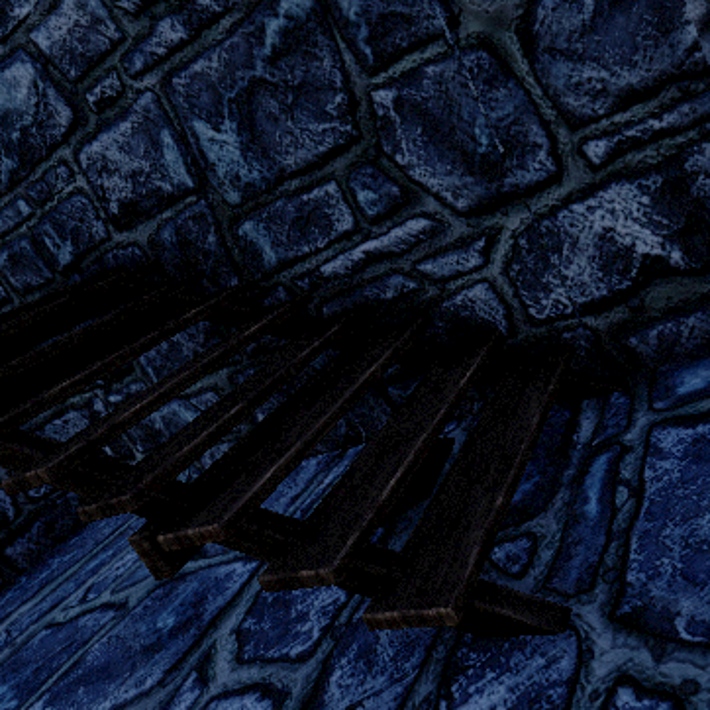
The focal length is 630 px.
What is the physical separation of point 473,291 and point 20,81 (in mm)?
3102

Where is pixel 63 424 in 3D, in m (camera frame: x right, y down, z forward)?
(-2.32, 0.54, 5.69)

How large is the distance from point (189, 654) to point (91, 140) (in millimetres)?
2971

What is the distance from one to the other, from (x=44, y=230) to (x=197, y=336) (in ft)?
4.34

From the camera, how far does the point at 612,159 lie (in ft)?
8.45

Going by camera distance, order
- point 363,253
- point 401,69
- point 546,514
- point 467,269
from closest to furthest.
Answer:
point 546,514 → point 401,69 → point 467,269 → point 363,253

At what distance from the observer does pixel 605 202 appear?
8.79ft

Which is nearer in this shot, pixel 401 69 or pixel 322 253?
pixel 401 69

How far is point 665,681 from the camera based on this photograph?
4.95 feet

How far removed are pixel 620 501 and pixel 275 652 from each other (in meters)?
1.45

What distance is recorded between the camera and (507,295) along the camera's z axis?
3.14 metres

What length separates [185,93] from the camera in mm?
3563

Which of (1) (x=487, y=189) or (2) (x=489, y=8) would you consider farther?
(1) (x=487, y=189)

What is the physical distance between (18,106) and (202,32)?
1.59m

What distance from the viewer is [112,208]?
4257mm

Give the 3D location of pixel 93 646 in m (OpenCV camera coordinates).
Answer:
(-1.29, 1.47, 3.59)

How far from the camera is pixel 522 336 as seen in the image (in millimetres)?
3206

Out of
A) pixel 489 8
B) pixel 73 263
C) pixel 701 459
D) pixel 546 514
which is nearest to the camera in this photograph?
pixel 701 459

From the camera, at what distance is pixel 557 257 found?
2912 mm

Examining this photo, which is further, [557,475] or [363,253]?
[363,253]

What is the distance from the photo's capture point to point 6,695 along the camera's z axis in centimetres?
362

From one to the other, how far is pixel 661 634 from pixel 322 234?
259 centimetres

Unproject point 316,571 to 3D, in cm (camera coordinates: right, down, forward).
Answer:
(-10, 65, 201)
